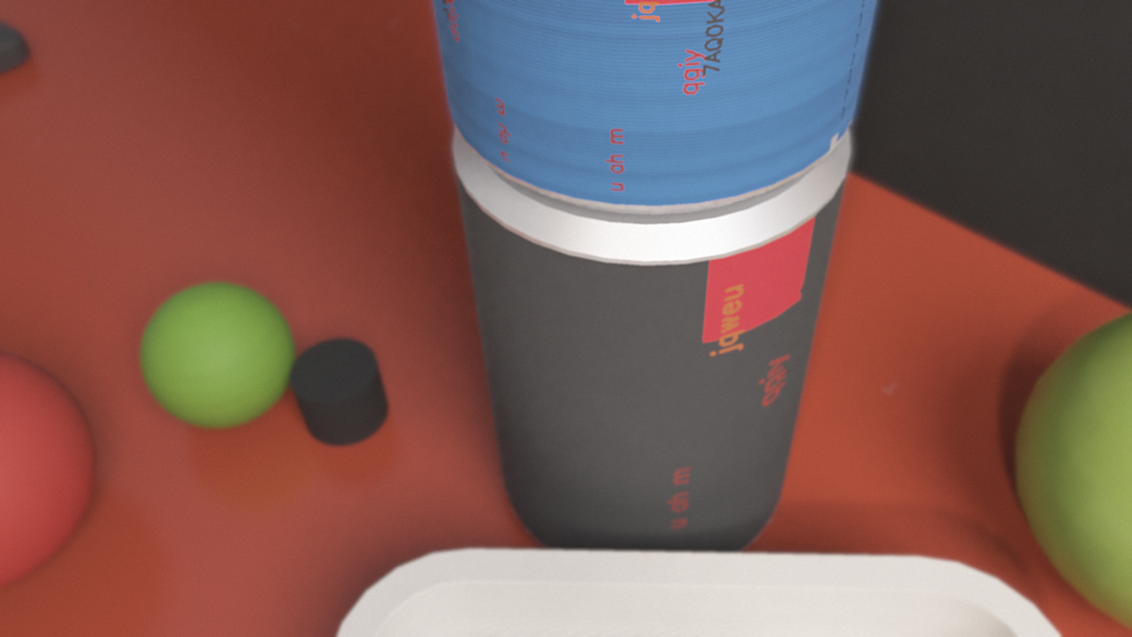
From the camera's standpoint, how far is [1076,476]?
0.195m

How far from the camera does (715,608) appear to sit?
200mm

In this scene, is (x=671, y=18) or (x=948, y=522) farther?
(x=948, y=522)

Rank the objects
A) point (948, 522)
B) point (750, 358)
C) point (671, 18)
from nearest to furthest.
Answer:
point (671, 18), point (750, 358), point (948, 522)

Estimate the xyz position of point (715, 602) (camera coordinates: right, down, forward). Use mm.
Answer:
(31, 58, 198)

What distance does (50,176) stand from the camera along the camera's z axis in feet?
1.183

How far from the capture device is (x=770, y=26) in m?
0.133

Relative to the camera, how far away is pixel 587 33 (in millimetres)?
132

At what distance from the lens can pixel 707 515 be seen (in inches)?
8.34

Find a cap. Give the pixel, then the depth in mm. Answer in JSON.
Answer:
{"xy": [340, 391], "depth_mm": 255}

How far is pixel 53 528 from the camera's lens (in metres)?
0.224

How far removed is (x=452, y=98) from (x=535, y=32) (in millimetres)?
33

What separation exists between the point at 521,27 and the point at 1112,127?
0.390 metres

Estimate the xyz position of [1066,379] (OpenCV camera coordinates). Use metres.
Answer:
(0.106, 0.013, 0.205)

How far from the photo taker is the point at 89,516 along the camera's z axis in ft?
0.831

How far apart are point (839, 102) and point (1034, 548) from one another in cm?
14.0

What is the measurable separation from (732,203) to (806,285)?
0.091ft

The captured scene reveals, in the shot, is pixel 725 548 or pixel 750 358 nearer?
pixel 750 358
